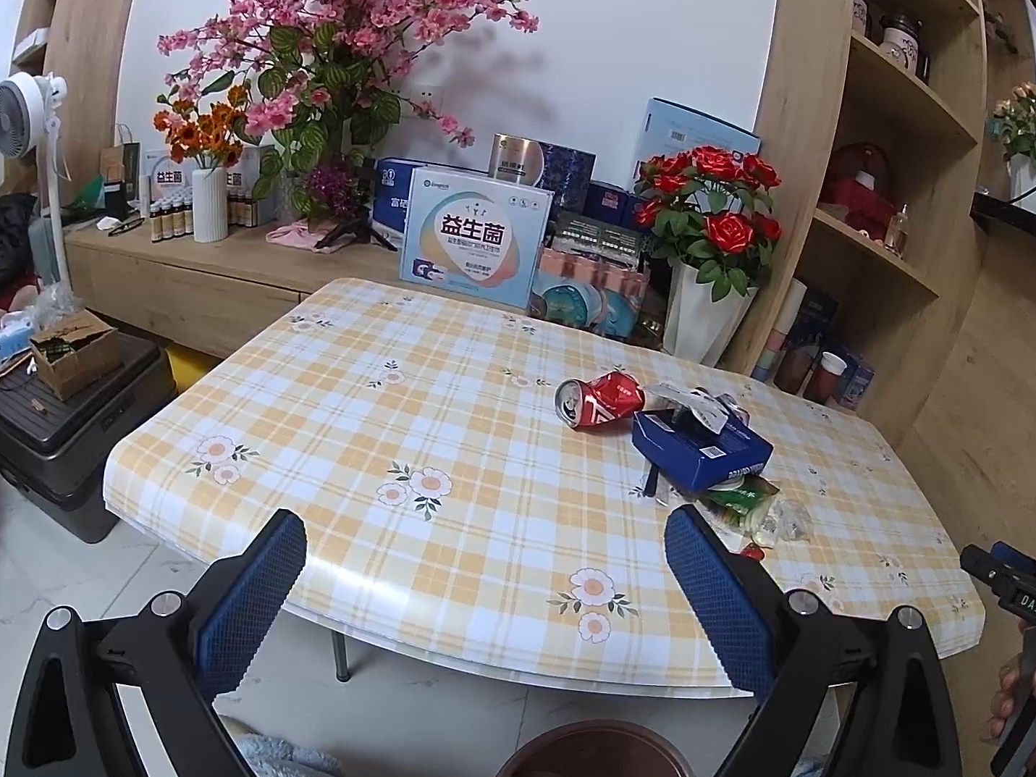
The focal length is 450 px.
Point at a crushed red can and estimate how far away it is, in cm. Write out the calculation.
Location: (607, 399)
Opposite edges: (556, 408), (643, 391)
Size in pixels = √((643 − 556)² + (408 − 391)²) = 89 px
Physical size ≈ 10.9 cm
Depth = focal length × physical size ÷ size in pixels = 450 × 10.9 ÷ 89 = 55.1 cm
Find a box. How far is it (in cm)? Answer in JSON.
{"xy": [475, 232], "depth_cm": 82.5}
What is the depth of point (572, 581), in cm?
33.6
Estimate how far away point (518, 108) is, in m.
0.93
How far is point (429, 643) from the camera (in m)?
0.29
